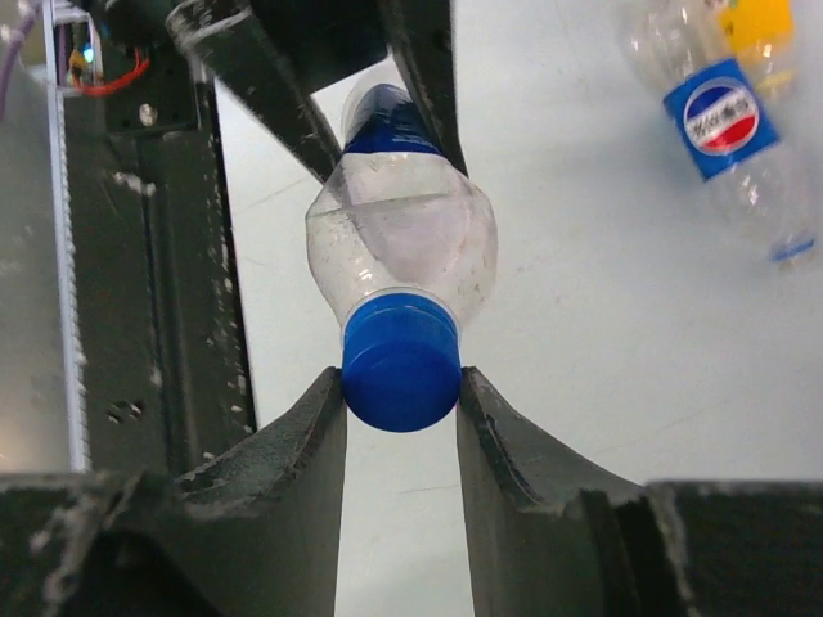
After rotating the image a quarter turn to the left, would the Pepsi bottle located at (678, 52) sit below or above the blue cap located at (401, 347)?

Above.

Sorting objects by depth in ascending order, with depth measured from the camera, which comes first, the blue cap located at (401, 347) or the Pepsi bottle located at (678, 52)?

The blue cap.

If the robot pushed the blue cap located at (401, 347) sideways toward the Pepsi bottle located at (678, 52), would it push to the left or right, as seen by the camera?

Right.

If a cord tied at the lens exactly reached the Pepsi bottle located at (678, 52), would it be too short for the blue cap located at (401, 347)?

No.

